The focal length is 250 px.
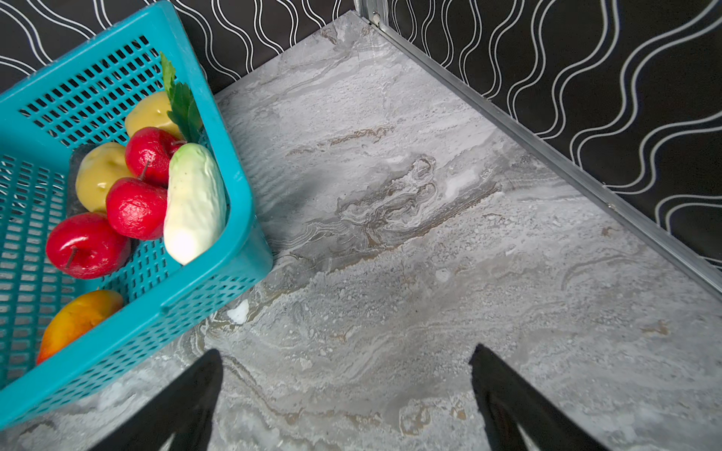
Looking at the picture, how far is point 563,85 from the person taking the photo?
9.17 inches

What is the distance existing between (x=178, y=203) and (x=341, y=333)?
0.18 meters

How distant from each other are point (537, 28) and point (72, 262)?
473 millimetres

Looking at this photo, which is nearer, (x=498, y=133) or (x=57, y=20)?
(x=498, y=133)

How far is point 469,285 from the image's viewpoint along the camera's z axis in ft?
0.63

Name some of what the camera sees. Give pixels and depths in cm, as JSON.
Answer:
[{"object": "tomatoes", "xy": [136, 207], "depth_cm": 23.5}, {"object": "white-green radish", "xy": [193, 199], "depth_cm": 23.0}]

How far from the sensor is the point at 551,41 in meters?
0.22

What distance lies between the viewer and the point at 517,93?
280 mm

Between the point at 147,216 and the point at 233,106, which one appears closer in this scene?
the point at 147,216

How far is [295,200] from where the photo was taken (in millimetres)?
263

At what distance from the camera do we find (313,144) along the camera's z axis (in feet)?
0.95

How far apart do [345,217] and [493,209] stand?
0.13 metres

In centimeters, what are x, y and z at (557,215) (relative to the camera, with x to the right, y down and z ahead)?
(16.5, -0.2, 19.8)

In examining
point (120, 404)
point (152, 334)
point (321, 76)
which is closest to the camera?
point (152, 334)

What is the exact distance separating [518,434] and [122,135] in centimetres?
48.4

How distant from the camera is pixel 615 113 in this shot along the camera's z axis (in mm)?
208

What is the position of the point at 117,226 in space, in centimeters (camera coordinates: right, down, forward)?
(-21.7, 0.7, 23.8)

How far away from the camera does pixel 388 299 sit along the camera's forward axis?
201 millimetres
